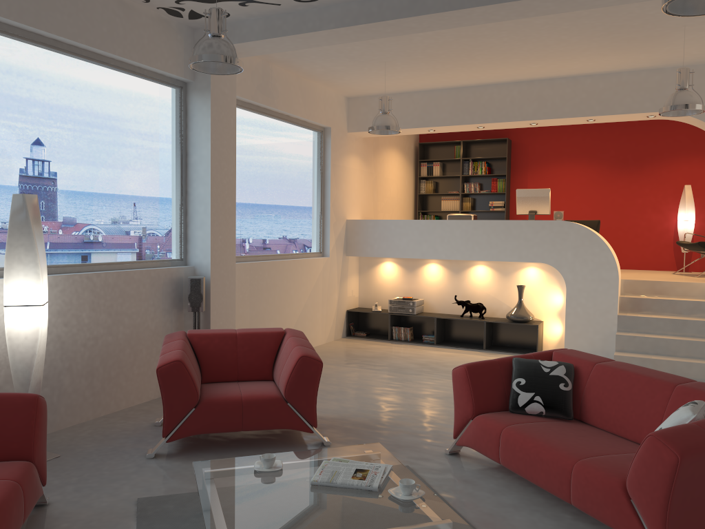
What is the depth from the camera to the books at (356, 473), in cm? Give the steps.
Edges: (316, 470), (386, 478)
Real size across the view ≈ 36.5 cm
Size in the image = √((386 − 316)² + (478 − 470)²) = 70 px
Focal length ≈ 610 px
Depth = focal length × real size / size in the image = 610 × 36.5 / 70 = 318.1 cm
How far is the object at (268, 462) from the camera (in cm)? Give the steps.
Edges: (254, 464), (282, 463)
Real size across the view ≈ 15.1 cm
Size in the image = √((282 − 254)² + (464 − 463)²) = 28 px
Depth = focal length × real size / size in the image = 610 × 15.1 / 28 = 329.0 cm
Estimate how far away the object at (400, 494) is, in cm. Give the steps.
Edges: (388, 490), (424, 492)
Real size across the view ≈ 17.8 cm
Size in the image = √((424 − 388)² + (492 − 490)²) = 36 px
Depth = focal length × real size / size in the image = 610 × 17.8 / 36 = 301.6 cm
